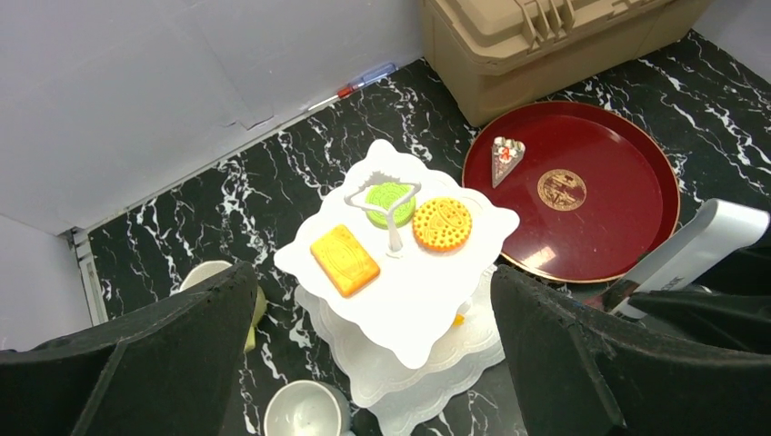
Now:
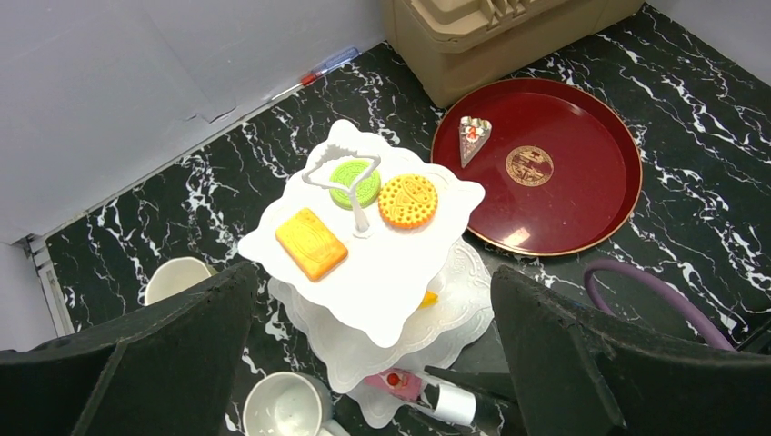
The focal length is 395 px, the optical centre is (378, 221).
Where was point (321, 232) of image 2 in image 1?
[355, 250]
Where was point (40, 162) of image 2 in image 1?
[90, 160]
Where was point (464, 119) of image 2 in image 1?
[497, 139]
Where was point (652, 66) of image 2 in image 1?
[695, 94]
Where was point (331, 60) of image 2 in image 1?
[368, 74]
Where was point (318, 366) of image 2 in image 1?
[339, 376]
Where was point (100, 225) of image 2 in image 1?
[139, 223]
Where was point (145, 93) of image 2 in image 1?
[190, 99]
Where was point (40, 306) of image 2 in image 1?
[79, 296]
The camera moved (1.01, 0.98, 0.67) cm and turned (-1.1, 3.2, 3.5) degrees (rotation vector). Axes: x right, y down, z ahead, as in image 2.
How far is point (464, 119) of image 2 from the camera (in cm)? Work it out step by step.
Match in image 1: (497, 139)
Lens distortion: small
Without the rotation = (497, 139) rotated by (1.1, -3.2, -3.5) degrees = (468, 126)
Parallax in y = 126 - 119 = 7 px, too small to triangulate
Estimated depth ≈ 60.3 cm
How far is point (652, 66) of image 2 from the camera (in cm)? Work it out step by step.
Match in image 1: (695, 94)
Lens distortion: small
Without the rotation = (695, 94) rotated by (1.1, -3.2, -3.5) degrees = (654, 73)
Parallax in y = 73 - 66 = 7 px, too small to triangulate
Estimated depth ≈ 65.2 cm
